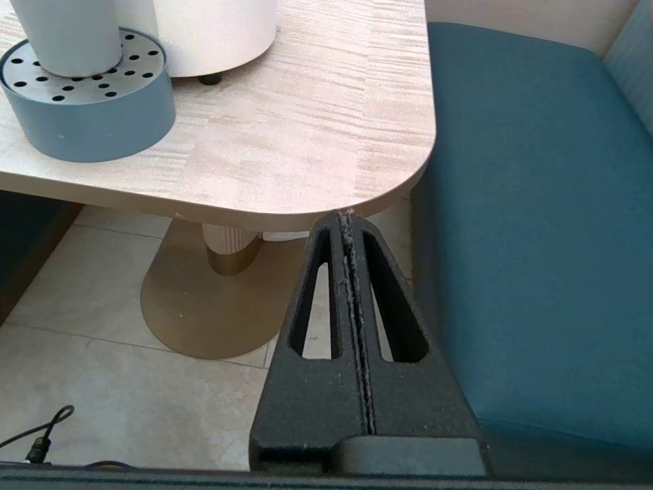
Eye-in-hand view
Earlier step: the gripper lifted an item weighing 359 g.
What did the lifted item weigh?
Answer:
The lifted item weighed 359 g.
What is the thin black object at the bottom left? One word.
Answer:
Cable
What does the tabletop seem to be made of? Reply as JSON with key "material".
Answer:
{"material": "wood"}
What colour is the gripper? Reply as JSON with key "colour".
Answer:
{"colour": "black"}
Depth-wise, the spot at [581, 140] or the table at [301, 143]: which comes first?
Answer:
table at [301, 143]
